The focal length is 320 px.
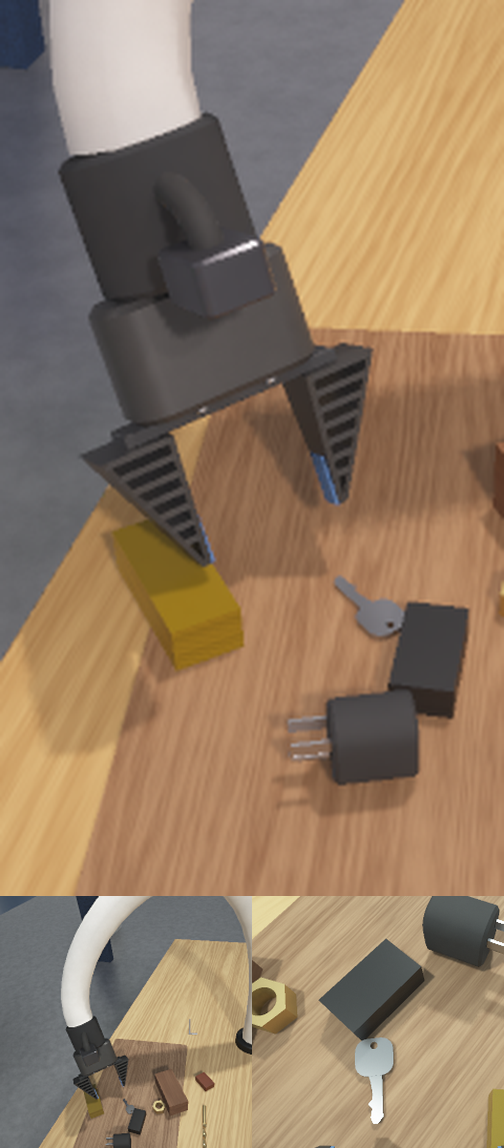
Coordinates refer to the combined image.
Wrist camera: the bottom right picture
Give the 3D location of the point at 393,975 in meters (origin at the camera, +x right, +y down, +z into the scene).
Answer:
(0.009, -0.025, 0.171)

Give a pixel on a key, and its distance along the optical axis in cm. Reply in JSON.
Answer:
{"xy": [375, 1070], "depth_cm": 17.0}

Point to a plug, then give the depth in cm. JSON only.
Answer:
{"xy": [466, 928], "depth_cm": 15.1}

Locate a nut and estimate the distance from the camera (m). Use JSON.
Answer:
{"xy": [259, 998], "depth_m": 0.198}

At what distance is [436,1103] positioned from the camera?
16.0 cm

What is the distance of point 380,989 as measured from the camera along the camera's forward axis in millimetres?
170

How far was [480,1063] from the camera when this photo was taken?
0.161m

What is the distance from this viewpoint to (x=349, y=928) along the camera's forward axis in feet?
0.686

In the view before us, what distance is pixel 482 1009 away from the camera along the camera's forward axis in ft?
0.559

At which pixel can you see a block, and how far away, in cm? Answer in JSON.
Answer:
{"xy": [373, 989], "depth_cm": 17.1}

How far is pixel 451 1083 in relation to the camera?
162 millimetres

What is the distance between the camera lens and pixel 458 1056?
6.50 inches

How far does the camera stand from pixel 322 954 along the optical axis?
0.207 m
